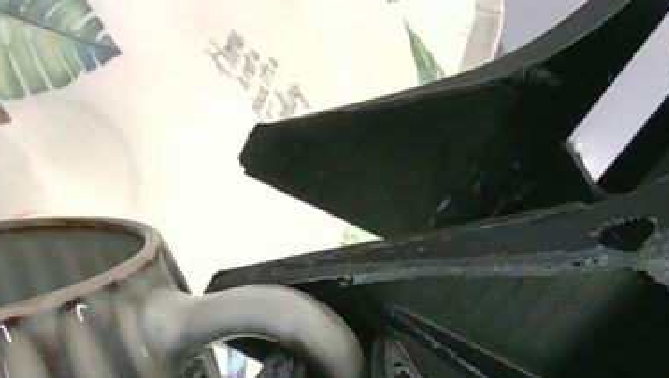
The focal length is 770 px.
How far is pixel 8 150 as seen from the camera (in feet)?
0.89

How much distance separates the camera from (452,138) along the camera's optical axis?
214 millimetres

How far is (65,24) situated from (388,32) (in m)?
0.20

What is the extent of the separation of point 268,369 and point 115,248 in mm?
63

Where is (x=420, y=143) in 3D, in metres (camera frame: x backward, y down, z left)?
(-0.215, -0.012, -0.024)

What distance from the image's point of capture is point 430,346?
14.7 cm

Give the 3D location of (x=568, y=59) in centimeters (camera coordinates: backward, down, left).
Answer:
(-20.6, -3.4, -6.2)

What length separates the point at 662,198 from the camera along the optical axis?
13.2 centimetres

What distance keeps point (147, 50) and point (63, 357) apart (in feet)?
0.72

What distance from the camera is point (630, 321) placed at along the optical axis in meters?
0.14

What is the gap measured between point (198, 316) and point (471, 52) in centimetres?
41.8

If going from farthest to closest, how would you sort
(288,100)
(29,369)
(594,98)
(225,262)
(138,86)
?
1. (288,100)
2. (225,262)
3. (138,86)
4. (594,98)
5. (29,369)

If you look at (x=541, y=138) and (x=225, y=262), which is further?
(x=225, y=262)

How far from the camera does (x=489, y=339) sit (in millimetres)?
147

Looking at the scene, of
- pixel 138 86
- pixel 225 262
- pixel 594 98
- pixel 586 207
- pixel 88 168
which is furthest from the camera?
pixel 225 262

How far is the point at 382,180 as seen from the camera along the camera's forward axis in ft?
0.72

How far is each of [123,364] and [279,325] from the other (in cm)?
2.6

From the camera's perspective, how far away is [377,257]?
0.467 feet

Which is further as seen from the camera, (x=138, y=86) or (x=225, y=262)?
(x=225, y=262)

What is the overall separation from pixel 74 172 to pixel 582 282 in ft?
0.68

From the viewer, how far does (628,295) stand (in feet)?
0.47

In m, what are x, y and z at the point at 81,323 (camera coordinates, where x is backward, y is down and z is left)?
(-0.119, 0.021, 0.039)

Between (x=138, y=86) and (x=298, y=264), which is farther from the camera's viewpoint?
(x=138, y=86)
